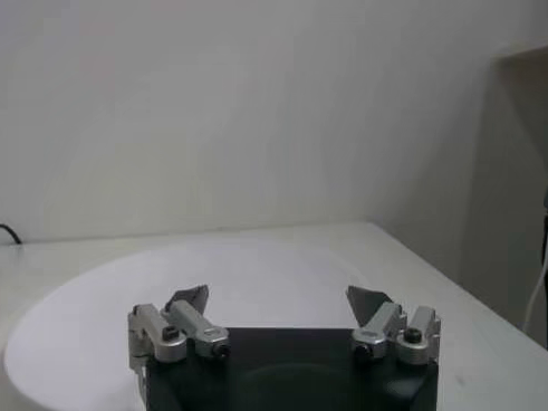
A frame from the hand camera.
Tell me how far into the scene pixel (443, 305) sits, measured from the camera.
14.4 inches
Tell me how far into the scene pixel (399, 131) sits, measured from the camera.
25.3 inches
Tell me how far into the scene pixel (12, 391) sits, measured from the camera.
10.3 inches
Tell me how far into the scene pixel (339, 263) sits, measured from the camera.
18.2 inches
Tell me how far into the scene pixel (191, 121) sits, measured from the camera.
23.7 inches
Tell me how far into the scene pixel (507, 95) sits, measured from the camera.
25.5 inches
